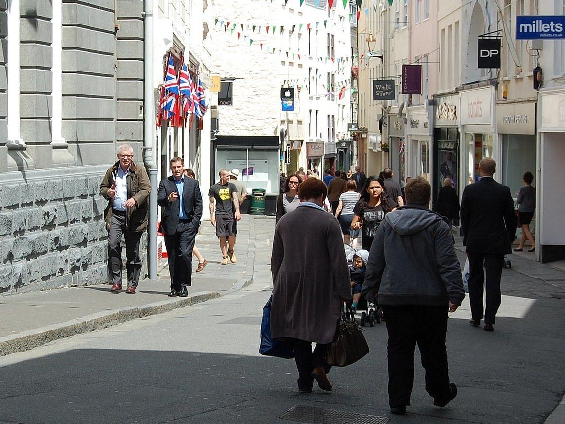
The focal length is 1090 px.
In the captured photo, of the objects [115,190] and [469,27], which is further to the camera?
[469,27]

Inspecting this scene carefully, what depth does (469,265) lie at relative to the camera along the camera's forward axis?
43.2 ft

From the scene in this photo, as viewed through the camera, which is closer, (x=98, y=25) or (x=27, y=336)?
(x=27, y=336)

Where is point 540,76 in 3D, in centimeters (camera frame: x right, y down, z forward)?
(567, -298, 2416)

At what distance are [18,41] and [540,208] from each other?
42.4 ft

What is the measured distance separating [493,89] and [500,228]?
17.1 metres

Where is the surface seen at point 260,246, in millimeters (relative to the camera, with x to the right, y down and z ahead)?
(-585, 915, 28877)

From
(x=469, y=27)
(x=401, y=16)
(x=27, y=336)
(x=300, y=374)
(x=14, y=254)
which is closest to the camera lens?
(x=300, y=374)

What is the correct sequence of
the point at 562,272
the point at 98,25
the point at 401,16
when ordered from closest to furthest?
1. the point at 98,25
2. the point at 562,272
3. the point at 401,16

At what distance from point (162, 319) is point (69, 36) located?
580 cm

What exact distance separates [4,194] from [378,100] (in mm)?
32878

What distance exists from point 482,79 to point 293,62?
1339 inches

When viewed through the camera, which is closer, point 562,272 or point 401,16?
point 562,272

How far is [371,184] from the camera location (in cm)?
1437

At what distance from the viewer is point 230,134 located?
53842mm

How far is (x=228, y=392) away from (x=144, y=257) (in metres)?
11.8

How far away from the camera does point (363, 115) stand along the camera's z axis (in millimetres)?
77176

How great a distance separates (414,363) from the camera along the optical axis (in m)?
10.2

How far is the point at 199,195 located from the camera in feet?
52.4

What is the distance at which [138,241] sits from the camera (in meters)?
15.1

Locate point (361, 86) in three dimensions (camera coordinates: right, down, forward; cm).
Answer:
(566, -903, 7867)

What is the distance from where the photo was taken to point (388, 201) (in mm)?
17948

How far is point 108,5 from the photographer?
725 inches
